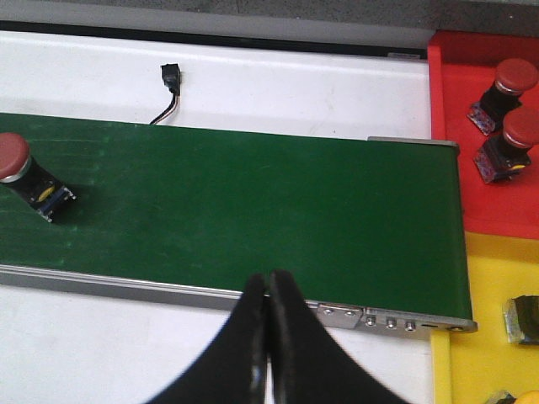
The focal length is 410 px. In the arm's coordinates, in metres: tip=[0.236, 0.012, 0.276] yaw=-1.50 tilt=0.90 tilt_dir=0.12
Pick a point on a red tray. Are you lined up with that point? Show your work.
Red tray: pixel (455, 126)
Where the gripper would land, going straight down: (296, 386)
Error right in the picture ≈ 0.184 m
Error up in the picture ≈ 0.258 m
Picture right, in the arm's axes = (cos(yaw), sin(yaw)) = (cos(-1.50), sin(-1.50)) = (0.071, -0.997)
Picture up, in the arm's axes = (-sin(yaw), cos(yaw)) = (0.997, 0.071)
Move = error right × picture right + error up × picture up = 0.184 × (0.071, -0.997) + 0.258 × (0.997, 0.071) = (0.270, -0.165) m
Goal = tip + move = (0.236, 0.012) + (0.270, -0.165) = (0.506, -0.153) m
Length of the move = √(0.270² + (-0.165)²) = 0.316 m
Lined up (within 0.02 m)? 0.316 ≥ 0.02, so no
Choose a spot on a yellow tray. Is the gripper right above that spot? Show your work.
Yellow tray: pixel (481, 294)
Where the gripper would land, going straight down: (296, 386)
Error right in the picture ≈ 0.165 m
Error up in the picture ≈ 0.077 m
Picture right, in the arm's axes = (cos(yaw), sin(yaw)) = (cos(-1.50), sin(-1.50)) = (0.071, -0.997)
Picture up, in the arm's axes = (-sin(yaw), cos(yaw)) = (0.997, 0.071)
Move = error right × picture right + error up × picture up = 0.165 × (0.071, -0.997) + 0.077 × (0.997, 0.071) = (0.088, -0.159) m
Goal = tip + move = (0.236, 0.012) + (0.088, -0.159) = (0.324, -0.147) m
Length of the move = √(0.088² + (-0.159)²) = 0.182 m
Lined up (within 0.02 m)? 0.182 ≥ 0.02, so no
